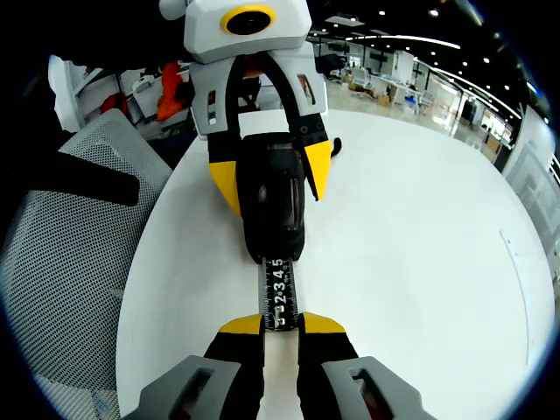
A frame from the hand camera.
Operator: Quick one: depth of the tape measure seen at (273, 197)?
Options: 2.9 centimeters | 1.4 centimeters | 11.6 centimeters | 5.8 centimeters
Robot: 11.6 centimeters
Operator: Which of the surface at (287, 143) and the surface at (339, 177) is the camera farther from?
Options: the surface at (287, 143) | the surface at (339, 177)
Robot: the surface at (339, 177)
Operator: Is the camera more than 30 centimeters away from the surface at (257, 256)?
Options: Yes | No
Robot: No
Operator: Depth to the surface at (267, 124), please.
Options: 18.9 centimeters | 37.0 centimeters | 4.9 centimeters | 9.6 centimeters
Robot: 37.0 centimeters
Operator: What is the depth value of the surface at (389, 200)?
Options: 32.2 centimeters | 19.9 centimeters | 12.3 centimeters
Robot: 19.9 centimeters
Operator: What's the distance from my viewpoint to the surface at (212, 191)?
Options: 22.0 centimeters | 47.6 centimeters
Robot: 22.0 centimeters
Operator: Can you estimate how far the surface at (389, 200) is from the tape measure seen at (273, 197)?
Options: 82.9 centimeters | 16.1 centimeters | 27.8 centimeters | 48.0 centimeters
Robot: 16.1 centimeters
